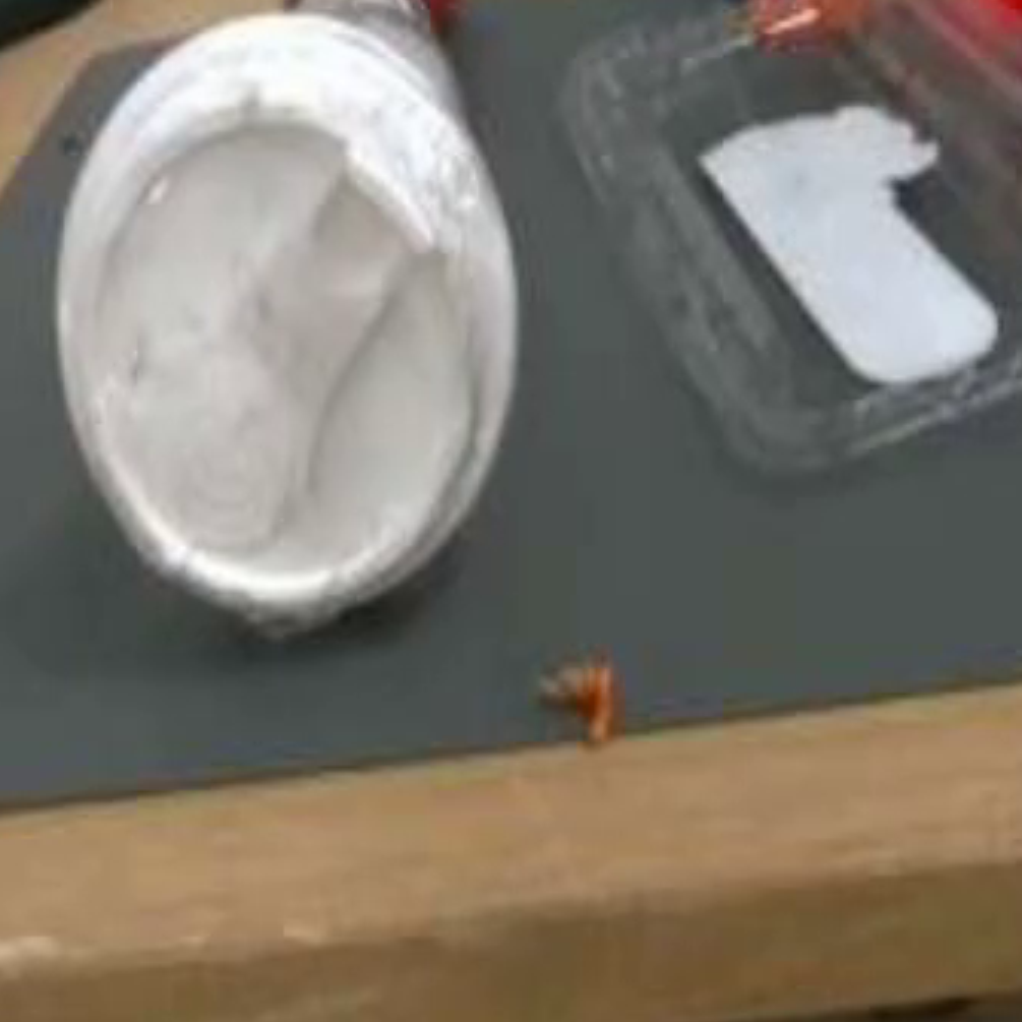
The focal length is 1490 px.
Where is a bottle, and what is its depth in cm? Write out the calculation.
Position in the image: (288, 315)
Edge pixels: (58, 360), (515, 284)
Apparent span = √((515 - 58)² + (360 - 284)²) = 463 px
Physical span ≈ 8.7 cm
Depth = focal length · physical span / apparent span = 1490 · 8.7 / 463 = 28.0 cm
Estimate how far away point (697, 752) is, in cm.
26.5
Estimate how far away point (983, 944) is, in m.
0.238
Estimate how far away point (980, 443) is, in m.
0.323
